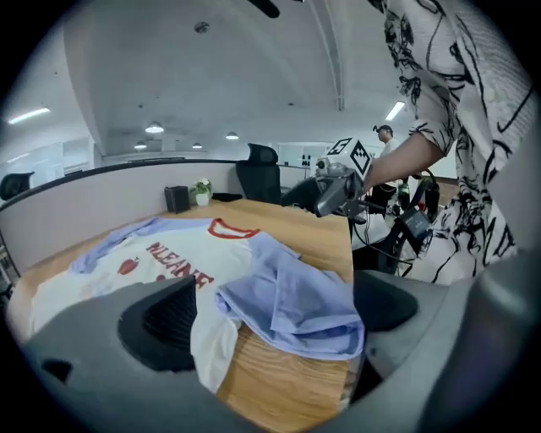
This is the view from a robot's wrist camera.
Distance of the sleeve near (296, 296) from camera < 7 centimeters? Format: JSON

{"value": false}

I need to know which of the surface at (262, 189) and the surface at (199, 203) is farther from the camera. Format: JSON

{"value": "surface at (262, 189)"}

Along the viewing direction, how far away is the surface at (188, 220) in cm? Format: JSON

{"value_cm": 44.6}

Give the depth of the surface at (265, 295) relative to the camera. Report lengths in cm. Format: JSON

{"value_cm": 17.0}

